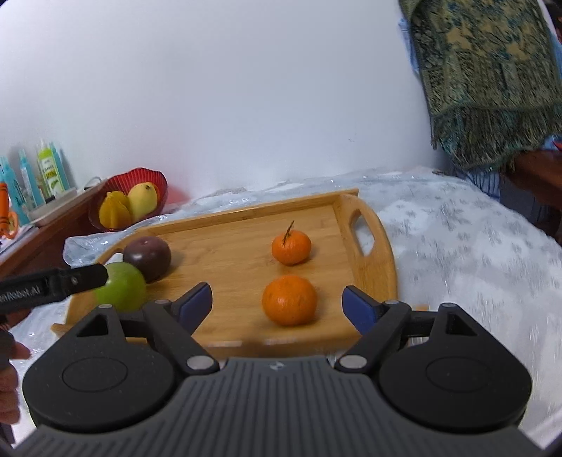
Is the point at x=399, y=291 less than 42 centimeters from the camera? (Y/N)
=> Y
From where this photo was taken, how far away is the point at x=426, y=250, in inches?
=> 10 inches
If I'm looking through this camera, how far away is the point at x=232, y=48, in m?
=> 0.54 meters
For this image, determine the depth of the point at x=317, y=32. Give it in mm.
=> 510 millimeters
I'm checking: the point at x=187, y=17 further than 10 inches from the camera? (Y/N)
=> Y
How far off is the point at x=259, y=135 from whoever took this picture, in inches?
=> 25 inches
